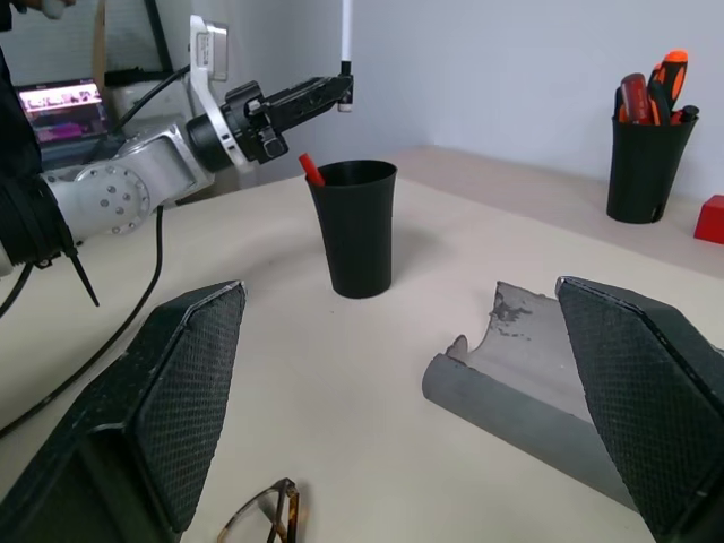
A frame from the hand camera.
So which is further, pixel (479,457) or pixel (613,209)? Pixel (613,209)
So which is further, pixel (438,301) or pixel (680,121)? Pixel (680,121)
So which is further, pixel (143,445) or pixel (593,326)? Pixel (593,326)
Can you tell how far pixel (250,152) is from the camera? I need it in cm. 36.7 centimeters
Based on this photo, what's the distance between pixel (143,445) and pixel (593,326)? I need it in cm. 7.8 centimeters
